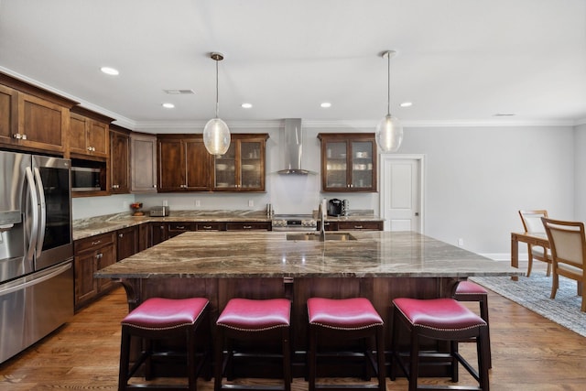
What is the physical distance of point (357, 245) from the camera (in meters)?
2.31

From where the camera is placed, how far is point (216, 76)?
291 centimetres

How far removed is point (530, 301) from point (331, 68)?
11.7 feet

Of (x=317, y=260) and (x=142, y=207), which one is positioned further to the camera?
(x=142, y=207)

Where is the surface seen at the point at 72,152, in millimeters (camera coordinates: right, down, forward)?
(-2552, -499, 3184)

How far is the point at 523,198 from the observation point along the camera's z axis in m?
5.04

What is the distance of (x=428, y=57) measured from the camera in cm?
252

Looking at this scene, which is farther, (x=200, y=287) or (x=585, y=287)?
(x=585, y=287)

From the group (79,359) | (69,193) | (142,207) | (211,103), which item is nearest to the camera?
(79,359)

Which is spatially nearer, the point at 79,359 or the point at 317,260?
the point at 317,260

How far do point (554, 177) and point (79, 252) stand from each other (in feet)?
24.4

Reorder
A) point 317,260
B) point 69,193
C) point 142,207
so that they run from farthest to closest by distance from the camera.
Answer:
point 142,207 > point 69,193 > point 317,260

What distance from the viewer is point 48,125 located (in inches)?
107

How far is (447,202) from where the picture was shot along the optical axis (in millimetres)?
5043

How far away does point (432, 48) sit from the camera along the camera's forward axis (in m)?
2.37

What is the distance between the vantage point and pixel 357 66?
269cm

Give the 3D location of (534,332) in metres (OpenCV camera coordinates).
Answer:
(2.30, 1.31, 2.62)

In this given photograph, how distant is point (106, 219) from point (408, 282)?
4.46 m

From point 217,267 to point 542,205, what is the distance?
6.04 metres

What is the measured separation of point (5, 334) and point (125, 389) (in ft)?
4.46

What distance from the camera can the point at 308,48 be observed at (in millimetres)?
2336

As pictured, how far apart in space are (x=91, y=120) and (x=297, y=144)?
2921 millimetres

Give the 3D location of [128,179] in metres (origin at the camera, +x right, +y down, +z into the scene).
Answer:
(-2.65, -0.27, 4.43)
